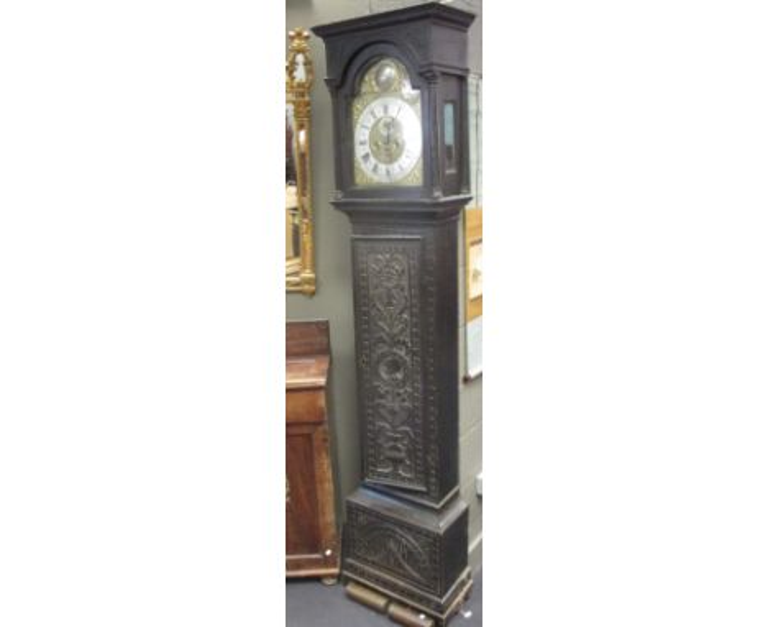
Euclidean the wooden sideboard located at 309,453–the brass clock dial located at 388,128: 1.29 m
the brass clock dial depth: 3.55 m
viewer distance to the gilt mirror frame located at 299,166: 3.44 m
length of the brass clock dial: 0.44 m
